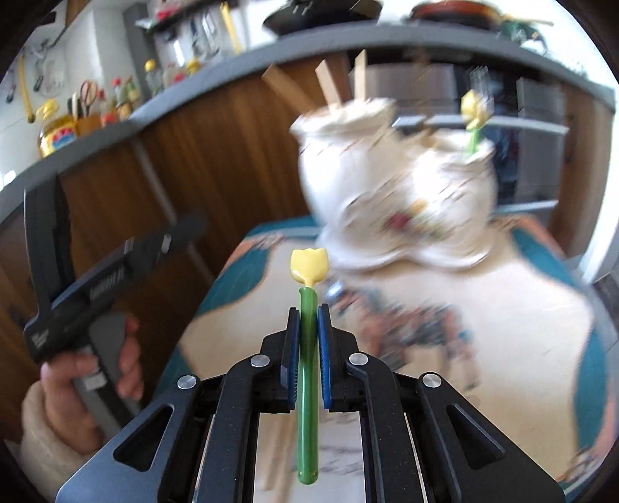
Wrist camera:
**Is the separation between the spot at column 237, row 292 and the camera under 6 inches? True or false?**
false

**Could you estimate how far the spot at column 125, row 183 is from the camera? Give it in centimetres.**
37.6 centimetres

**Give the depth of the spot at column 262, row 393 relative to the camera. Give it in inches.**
2.7 inches

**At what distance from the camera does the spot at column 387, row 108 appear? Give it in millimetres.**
151 millimetres

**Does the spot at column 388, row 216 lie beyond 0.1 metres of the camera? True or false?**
true

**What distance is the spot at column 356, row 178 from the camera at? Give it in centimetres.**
16.7 centimetres

